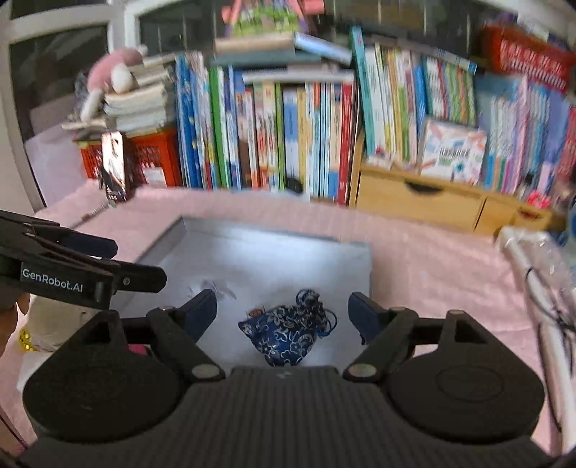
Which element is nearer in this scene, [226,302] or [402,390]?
[402,390]

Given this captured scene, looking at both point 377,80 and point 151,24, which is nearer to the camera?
point 377,80

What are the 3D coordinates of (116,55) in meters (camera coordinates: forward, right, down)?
(0.441, -0.402, -0.416)

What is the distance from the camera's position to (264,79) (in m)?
0.424

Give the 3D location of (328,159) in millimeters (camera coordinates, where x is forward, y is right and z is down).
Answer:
(495, 81, -135)

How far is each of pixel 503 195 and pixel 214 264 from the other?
0.512 meters

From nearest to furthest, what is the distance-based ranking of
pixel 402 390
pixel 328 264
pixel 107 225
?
pixel 402 390 < pixel 328 264 < pixel 107 225

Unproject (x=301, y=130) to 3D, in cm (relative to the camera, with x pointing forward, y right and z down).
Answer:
(48.4, 3.1, -18.9)

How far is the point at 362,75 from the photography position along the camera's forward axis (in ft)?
1.277

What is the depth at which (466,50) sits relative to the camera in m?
0.448

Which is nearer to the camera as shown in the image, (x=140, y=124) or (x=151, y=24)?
(x=140, y=124)

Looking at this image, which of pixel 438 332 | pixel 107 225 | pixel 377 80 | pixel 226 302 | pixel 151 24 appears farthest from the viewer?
pixel 151 24

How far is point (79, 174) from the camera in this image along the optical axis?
1.991 ft

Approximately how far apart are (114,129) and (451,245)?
2.364 ft

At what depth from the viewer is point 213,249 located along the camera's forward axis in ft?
1.272

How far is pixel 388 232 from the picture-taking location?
0.422 metres

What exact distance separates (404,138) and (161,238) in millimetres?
451

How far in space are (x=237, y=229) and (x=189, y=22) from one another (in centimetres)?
73.3

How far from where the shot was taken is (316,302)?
0.280 meters

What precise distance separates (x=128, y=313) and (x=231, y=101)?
1.322 feet

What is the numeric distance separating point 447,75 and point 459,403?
20.03 inches

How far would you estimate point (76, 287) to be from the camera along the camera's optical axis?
102mm

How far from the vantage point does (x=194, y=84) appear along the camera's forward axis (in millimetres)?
437
